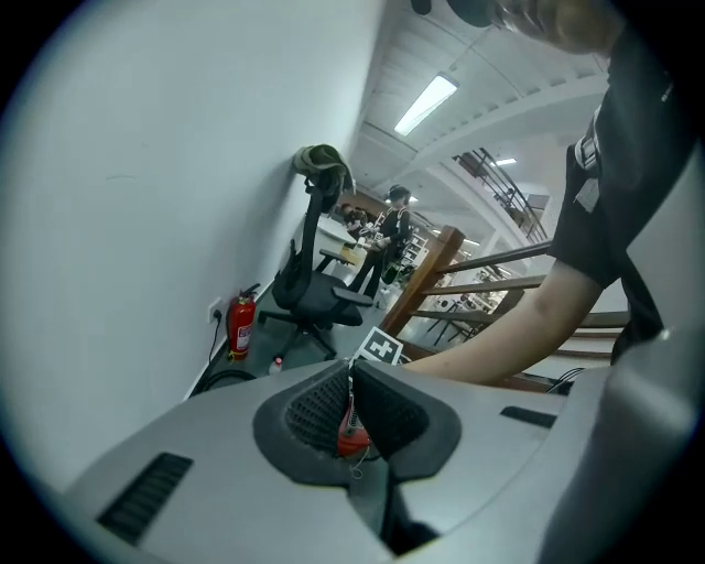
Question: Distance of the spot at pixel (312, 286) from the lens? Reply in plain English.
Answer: From the lens, the spot at pixel (312, 286) is about 44.0 in away.

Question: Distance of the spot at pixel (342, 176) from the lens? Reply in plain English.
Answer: From the lens, the spot at pixel (342, 176) is about 27.1 in away.

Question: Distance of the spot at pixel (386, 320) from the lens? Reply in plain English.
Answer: From the lens, the spot at pixel (386, 320) is about 71.0 in away.

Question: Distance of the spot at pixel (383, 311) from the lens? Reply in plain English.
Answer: From the lens, the spot at pixel (383, 311) is about 99.1 in away.

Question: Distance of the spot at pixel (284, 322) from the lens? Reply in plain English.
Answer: From the lens, the spot at pixel (284, 322) is about 53.7 in away.

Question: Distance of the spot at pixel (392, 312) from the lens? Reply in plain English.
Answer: From the lens, the spot at pixel (392, 312) is about 68.4 in away.

